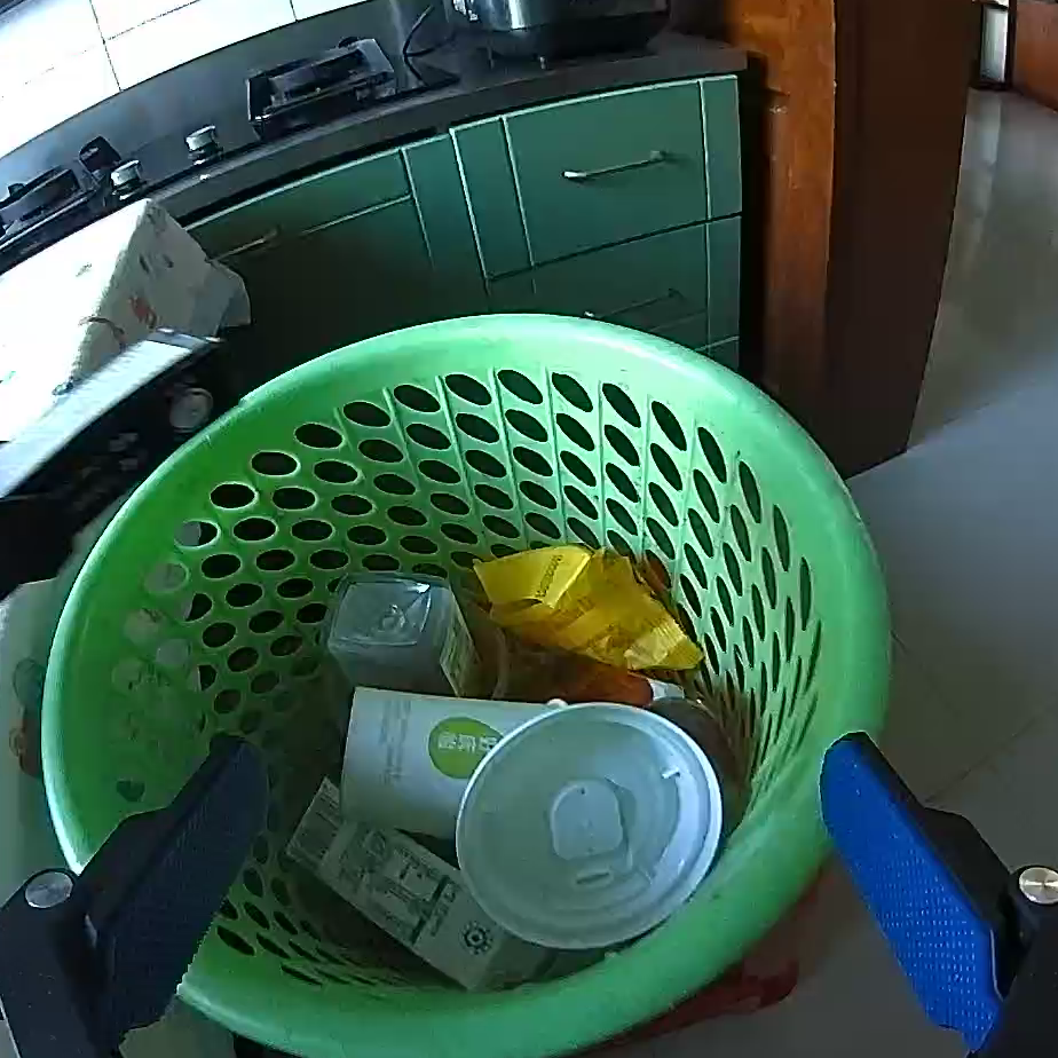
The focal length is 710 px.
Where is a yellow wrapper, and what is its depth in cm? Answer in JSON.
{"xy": [575, 600], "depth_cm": 30.1}
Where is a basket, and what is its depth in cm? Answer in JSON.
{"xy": [448, 445], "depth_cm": 31.9}
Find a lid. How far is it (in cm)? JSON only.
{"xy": [587, 818], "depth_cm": 23.8}
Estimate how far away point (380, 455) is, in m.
0.315
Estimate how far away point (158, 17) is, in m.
0.801
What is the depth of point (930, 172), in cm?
78.9
